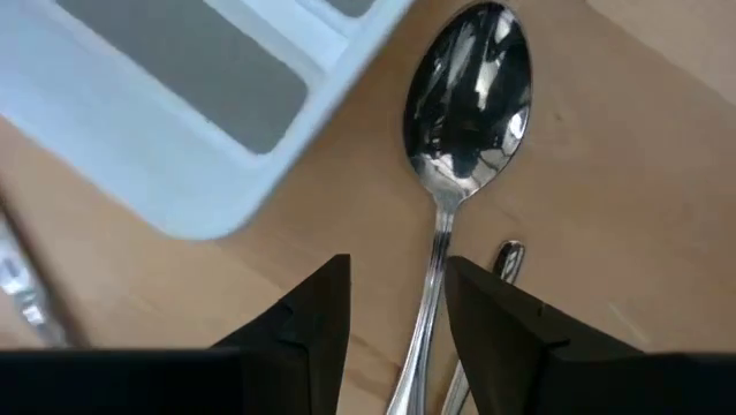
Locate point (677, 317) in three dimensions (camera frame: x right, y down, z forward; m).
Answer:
(0.111, 0.039, 0.133)

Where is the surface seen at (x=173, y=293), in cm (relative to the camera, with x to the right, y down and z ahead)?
(-8.0, 3.5, 15.3)

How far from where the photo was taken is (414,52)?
0.414ft

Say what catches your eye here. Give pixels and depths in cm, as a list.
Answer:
- spoon (468,98): 12.3 cm

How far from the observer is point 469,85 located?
122 millimetres

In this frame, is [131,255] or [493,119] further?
[131,255]

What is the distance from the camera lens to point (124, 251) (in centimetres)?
15.2

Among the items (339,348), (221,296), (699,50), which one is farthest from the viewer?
(221,296)

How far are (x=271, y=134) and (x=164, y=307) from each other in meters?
0.087

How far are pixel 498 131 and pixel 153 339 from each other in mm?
161

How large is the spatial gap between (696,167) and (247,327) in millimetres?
147

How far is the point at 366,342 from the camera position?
0.485 ft

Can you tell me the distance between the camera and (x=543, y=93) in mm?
124

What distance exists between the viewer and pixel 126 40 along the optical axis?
0.132 m

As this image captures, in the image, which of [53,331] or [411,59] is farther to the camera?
[53,331]

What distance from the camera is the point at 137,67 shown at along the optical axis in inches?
5.25

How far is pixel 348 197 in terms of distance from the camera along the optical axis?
13.8 cm

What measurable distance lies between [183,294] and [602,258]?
0.161 m
